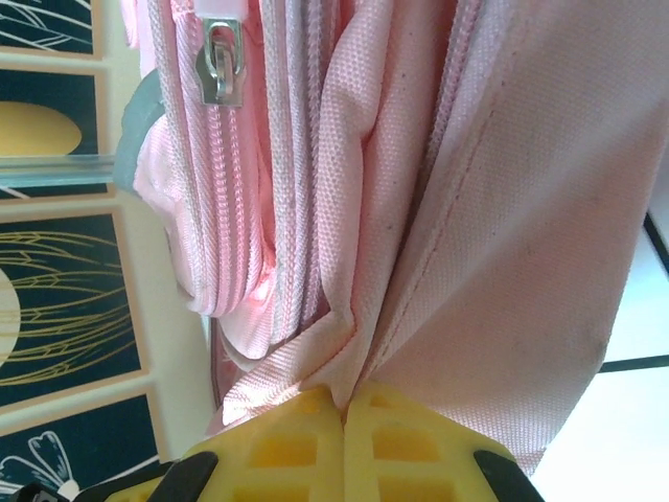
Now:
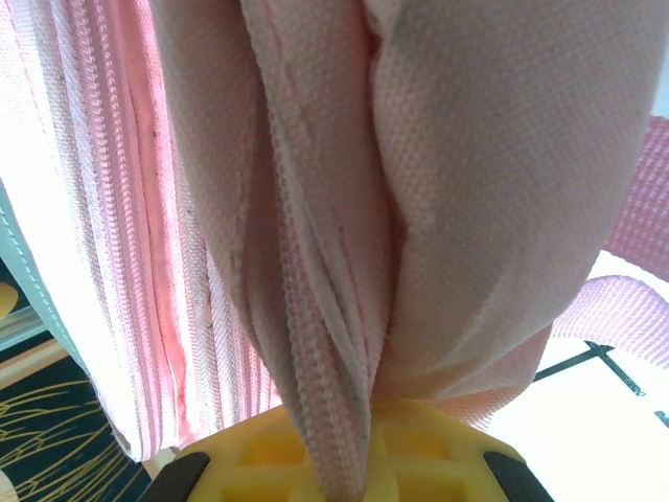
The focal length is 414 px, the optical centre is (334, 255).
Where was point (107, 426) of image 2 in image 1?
[120, 290]
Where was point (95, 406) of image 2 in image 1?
[112, 269]
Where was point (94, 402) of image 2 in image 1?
[113, 265]
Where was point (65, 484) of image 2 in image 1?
[63, 326]
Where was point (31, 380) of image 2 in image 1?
[67, 222]
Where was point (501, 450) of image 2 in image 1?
on the gripper
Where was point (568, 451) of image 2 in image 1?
[601, 471]
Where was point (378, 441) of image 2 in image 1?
on the gripper
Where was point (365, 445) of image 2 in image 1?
on the gripper
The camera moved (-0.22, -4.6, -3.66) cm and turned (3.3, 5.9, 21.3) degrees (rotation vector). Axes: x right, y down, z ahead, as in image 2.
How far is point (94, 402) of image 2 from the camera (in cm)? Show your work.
Same point in image 1: (113, 265)
Lens distortion: small
Corrected for the turn = (113, 265) rotated by (-3.3, -5.9, -21.3) degrees = (79, 383)
Shift in y = 383 − 402 = -19 px
Pixels from centre = 383 − 255 = 128 px
Depth = (focal length × move down − pixels from centre × move ahead) / shift = (414 × (-4.6) − 128 × (-3.66)) / (-19) = (-1904.4 − (-468.48)) / (-19) = -1435.92 / (-19) = 75.6 cm
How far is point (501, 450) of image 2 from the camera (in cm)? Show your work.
Same point in image 1: it moves with the camera, so can't triangulate
Depth by eye ≈ 6.2 cm
